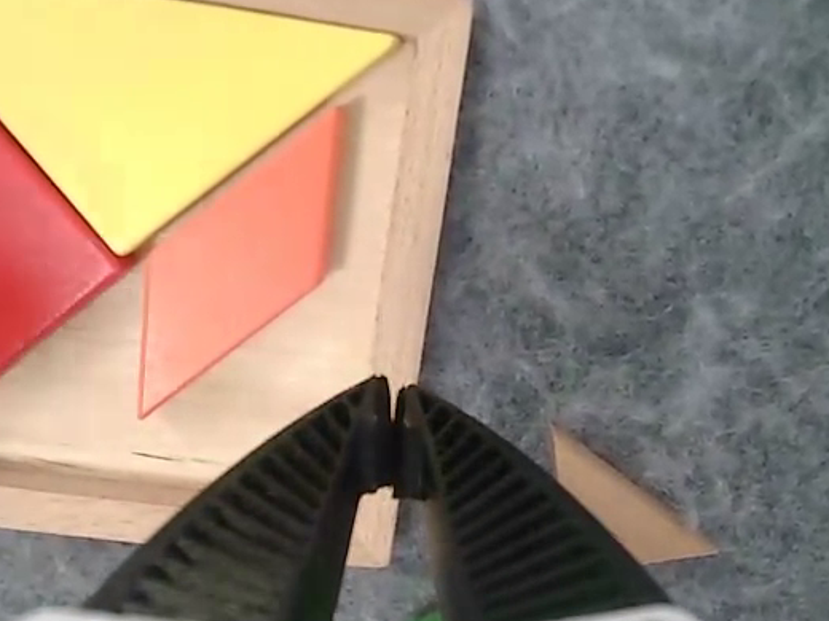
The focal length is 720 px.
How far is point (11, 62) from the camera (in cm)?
14.1
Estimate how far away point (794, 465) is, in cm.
17.0
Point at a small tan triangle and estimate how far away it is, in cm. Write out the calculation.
Position in the image: (640, 519)
Edges: (553, 452), (683, 558)
Apparent size = sqrt((683 - 553)**2 + (558 - 452)**2) = 168 px
True size ~ 3.8 cm
Distance from the camera = focal length * true size / apparent size = 720 * 3.8 / 168 = 16.3 cm
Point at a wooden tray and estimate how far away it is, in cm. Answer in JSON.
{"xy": [47, 454], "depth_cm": 16.1}
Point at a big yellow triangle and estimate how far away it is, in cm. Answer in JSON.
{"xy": [139, 96], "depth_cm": 14.5}
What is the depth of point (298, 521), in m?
0.095
